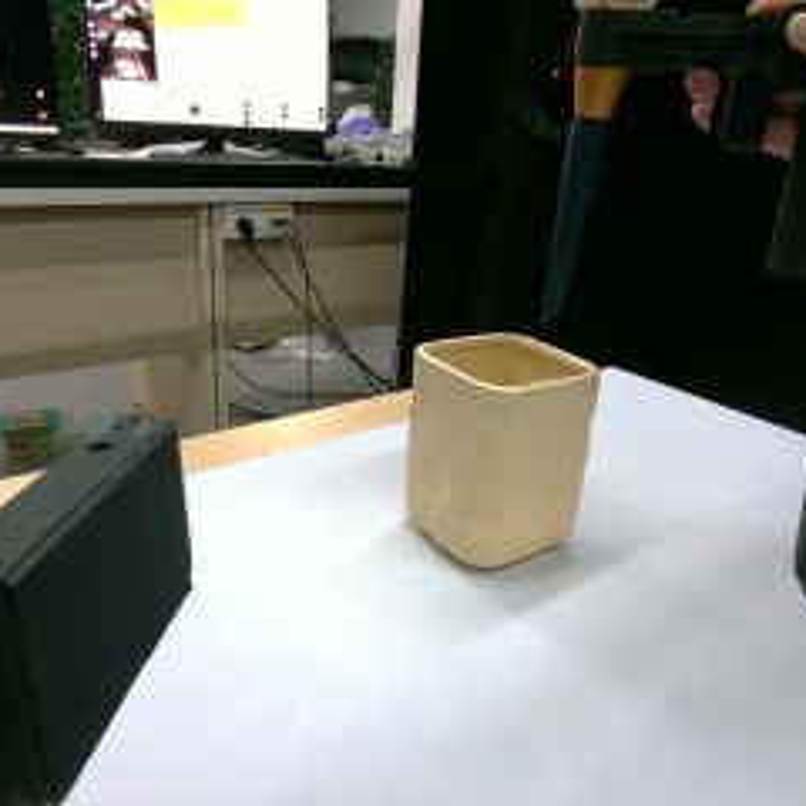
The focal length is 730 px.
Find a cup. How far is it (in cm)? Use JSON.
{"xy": [502, 391], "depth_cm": 35.3}
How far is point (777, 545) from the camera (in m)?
0.45
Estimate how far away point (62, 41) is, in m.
1.68
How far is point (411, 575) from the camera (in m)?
0.39
